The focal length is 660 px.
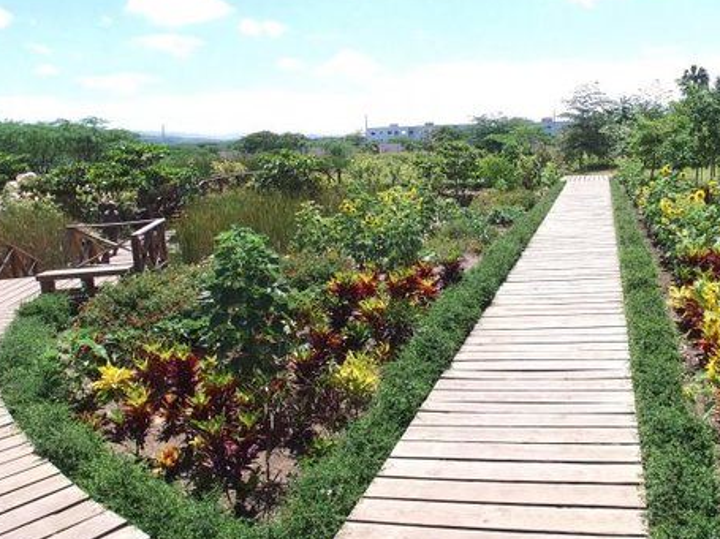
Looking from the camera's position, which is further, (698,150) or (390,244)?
(698,150)

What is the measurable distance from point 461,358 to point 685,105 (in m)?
8.81

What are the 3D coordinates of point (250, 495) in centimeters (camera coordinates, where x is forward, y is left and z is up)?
(343, 55, -115)

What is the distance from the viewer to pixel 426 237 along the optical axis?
9.97m

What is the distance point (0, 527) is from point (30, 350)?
2.54 meters

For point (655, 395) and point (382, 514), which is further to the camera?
point (655, 395)

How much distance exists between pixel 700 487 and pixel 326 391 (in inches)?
90.0

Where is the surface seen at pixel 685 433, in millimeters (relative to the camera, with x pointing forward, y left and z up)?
(3270, -1653, -835)

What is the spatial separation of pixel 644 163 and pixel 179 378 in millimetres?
15601

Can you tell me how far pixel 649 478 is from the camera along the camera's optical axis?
9.68 ft

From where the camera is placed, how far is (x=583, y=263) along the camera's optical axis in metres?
7.90

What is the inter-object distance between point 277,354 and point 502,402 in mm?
1412

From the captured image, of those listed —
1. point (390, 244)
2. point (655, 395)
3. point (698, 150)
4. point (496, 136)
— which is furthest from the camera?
point (496, 136)

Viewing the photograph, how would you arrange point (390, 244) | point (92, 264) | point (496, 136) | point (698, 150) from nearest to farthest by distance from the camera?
point (390, 244)
point (92, 264)
point (698, 150)
point (496, 136)

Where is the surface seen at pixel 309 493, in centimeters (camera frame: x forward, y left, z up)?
(312, 23, -104)

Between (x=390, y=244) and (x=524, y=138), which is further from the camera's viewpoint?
(x=524, y=138)

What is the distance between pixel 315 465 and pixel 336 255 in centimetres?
449

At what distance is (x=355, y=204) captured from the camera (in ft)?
26.8

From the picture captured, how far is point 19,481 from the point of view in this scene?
351cm

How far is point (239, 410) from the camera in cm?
390

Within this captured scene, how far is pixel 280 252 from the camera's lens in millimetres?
9728

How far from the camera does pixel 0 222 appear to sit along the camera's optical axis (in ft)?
35.9

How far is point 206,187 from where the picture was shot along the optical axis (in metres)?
16.8
